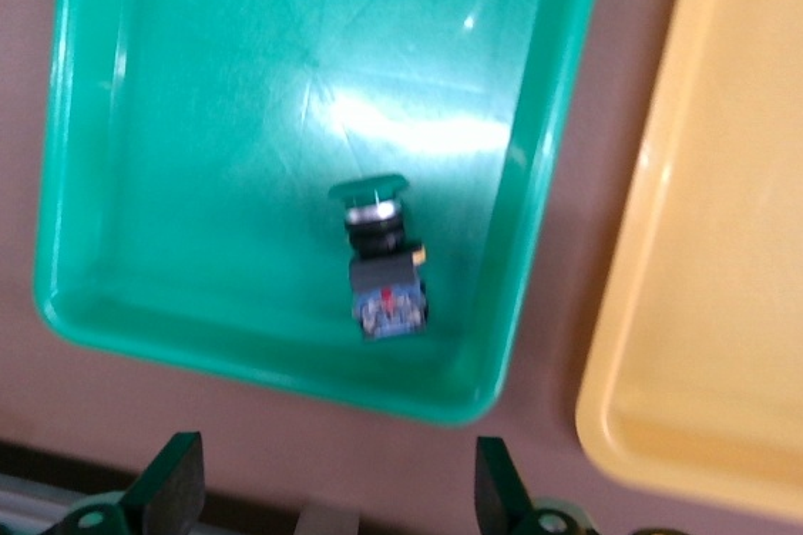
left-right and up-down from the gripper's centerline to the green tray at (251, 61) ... left by 5.5 centimetres; up by 14.6 centimetres
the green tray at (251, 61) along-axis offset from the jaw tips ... 14.0 centimetres
